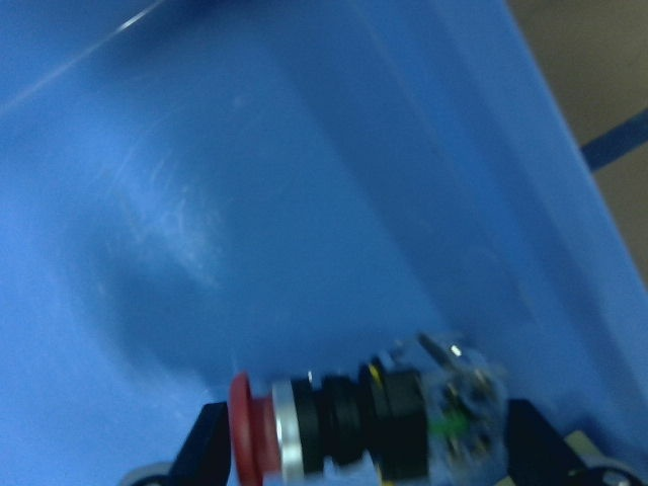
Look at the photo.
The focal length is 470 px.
From where the picture was taken, pixel [467, 413] is about 5.3 inches away.
Judging by eye, pixel [585, 292] is 5.4 inches from the camera.
From where the picture was taken, the button at [366, 435] is about 5.1 inches away.
Between pixel [361, 168] and pixel [437, 50], the lens is nearest to pixel [437, 50].
